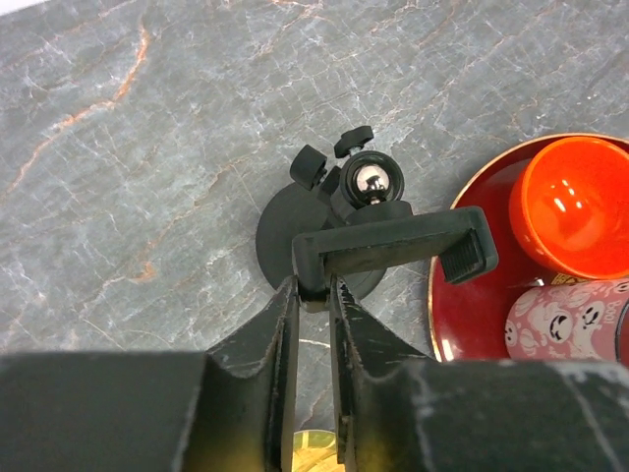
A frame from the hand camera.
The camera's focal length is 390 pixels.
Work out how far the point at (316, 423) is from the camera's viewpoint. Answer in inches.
11.9in
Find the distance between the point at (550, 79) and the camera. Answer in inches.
14.8in
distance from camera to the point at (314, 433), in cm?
26.8cm
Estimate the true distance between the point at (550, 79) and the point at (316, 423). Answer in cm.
38.7cm
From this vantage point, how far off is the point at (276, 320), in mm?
100mm
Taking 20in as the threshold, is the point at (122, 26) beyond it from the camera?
nope
